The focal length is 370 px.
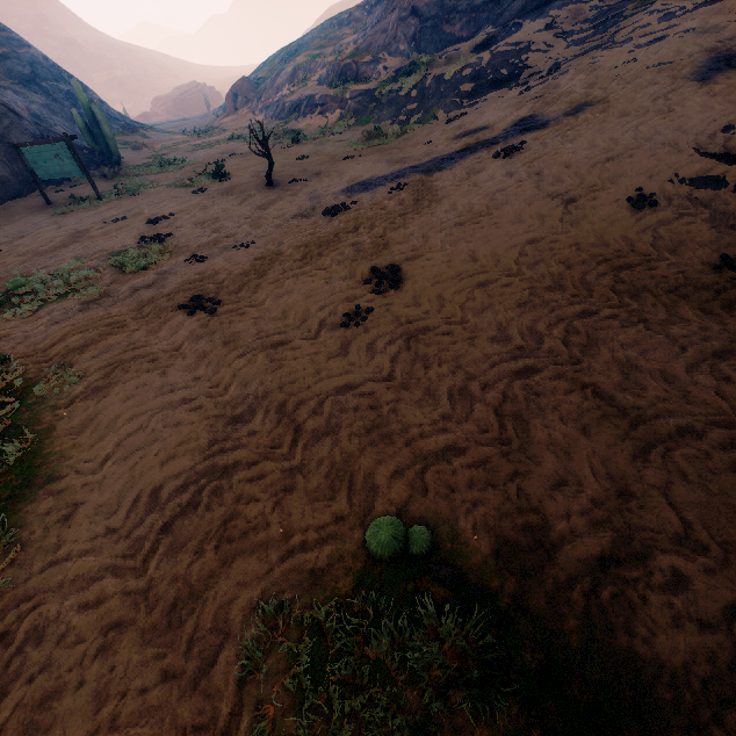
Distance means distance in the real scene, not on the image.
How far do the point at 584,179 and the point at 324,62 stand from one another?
3415 centimetres

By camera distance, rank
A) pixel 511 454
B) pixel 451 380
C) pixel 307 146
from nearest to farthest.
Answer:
pixel 511 454, pixel 451 380, pixel 307 146

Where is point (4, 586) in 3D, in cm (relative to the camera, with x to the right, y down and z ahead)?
(-284, 171, 290)

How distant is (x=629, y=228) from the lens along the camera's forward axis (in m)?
5.88

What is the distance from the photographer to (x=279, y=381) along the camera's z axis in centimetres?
442

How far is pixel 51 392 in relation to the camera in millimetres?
4818

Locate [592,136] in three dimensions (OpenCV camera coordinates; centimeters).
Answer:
(469, -483, 775)

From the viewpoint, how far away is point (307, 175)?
42.1ft

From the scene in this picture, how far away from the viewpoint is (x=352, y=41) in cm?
3084

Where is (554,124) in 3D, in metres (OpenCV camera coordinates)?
(4.50, -5.86, 8.96)

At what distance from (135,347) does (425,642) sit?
5.31 meters

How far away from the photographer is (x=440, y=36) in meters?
22.8

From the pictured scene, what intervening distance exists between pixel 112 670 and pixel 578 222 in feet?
25.4

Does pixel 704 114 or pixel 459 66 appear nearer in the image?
pixel 704 114

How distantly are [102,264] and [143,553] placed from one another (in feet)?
25.4

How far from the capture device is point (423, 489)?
10.1 ft

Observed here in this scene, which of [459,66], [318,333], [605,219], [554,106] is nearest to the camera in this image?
[318,333]

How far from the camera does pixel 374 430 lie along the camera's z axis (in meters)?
3.64

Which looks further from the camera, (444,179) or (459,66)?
(459,66)

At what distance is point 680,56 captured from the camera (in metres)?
8.70

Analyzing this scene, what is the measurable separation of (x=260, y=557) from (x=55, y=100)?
4194 cm

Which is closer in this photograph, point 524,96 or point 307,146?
point 524,96

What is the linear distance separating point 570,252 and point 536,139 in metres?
4.74
